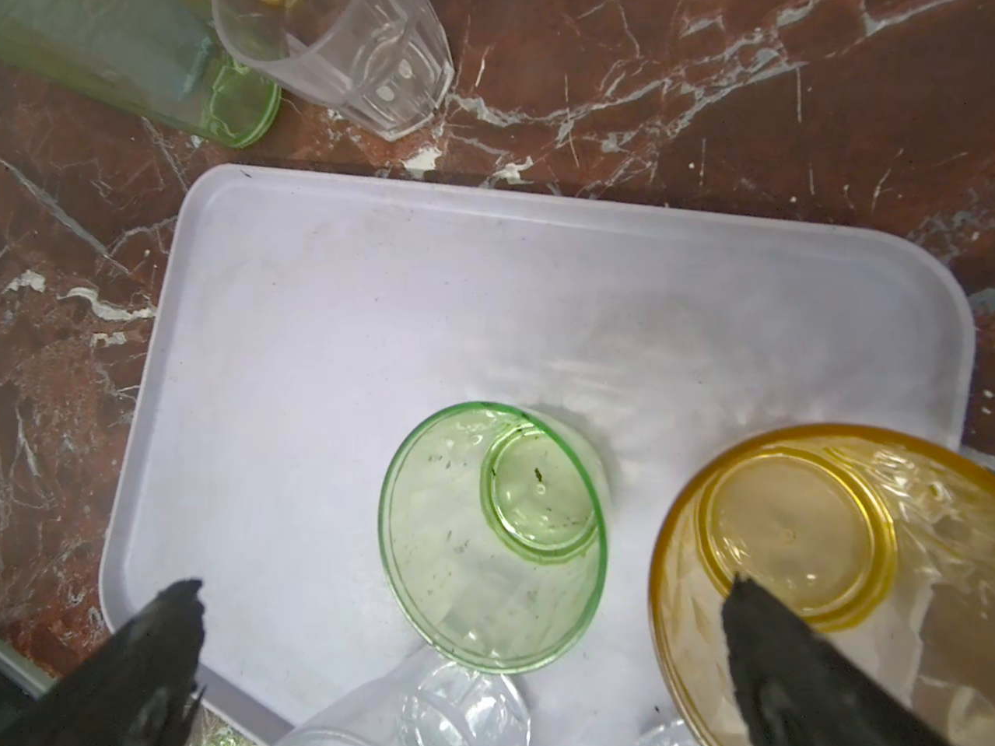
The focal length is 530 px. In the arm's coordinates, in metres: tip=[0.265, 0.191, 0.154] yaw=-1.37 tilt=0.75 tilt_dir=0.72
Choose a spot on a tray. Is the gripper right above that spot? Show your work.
Tray: at (360, 301)
Spot straight below the gripper: (601, 494)
Gap right in the image ≈ -0.123 m
Gap up in the image ≈ 0.084 m
Image right, in the arm's axes = (cos(yaw), sin(yaw)) = (cos(-1.37), sin(-1.37)) = (0.199, -0.980)
Image up, in the arm's axes = (-sin(yaw), cos(yaw)) = (0.980, 0.199)
Move = gap right × image right + gap up × image up = -0.123 × (0.199, -0.980) + 0.084 × (0.980, 0.199) = (0.058, 0.137) m
Goal = tip + move = (0.265, 0.191) + (0.058, 0.137) = (0.323, 0.328) m
Length of the move = √(0.058² + 0.137²) = 0.149 m
Lined up (within 0.02 m)? 0.149 ≥ 0.02, so no
